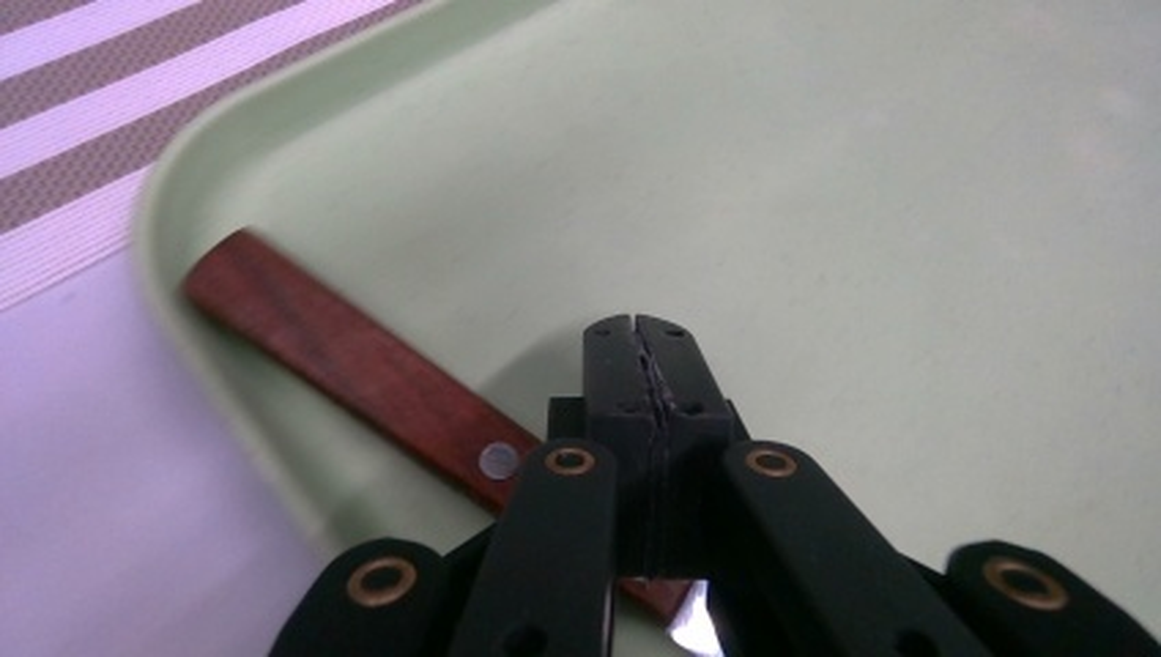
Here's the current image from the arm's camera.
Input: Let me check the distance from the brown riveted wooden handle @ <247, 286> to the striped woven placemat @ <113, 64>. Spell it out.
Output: seven centimetres
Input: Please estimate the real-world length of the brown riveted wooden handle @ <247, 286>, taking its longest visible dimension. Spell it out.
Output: six centimetres
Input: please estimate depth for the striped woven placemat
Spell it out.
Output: thirteen centimetres
